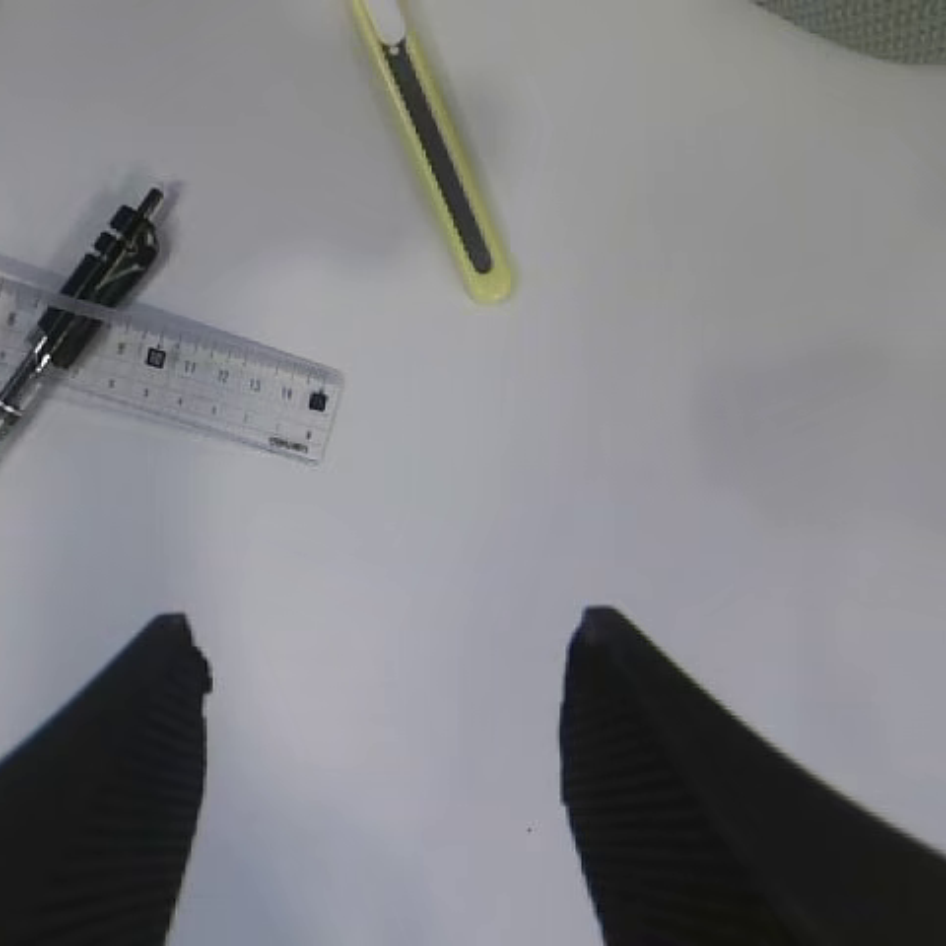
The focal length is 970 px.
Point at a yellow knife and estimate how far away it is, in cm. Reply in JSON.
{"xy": [434, 158], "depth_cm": 28.9}
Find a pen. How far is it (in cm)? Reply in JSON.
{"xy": [12, 397], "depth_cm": 27.6}
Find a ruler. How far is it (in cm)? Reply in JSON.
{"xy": [50, 328], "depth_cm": 27.4}
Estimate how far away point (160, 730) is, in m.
0.10
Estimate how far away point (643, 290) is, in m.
0.31
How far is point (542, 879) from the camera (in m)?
0.32
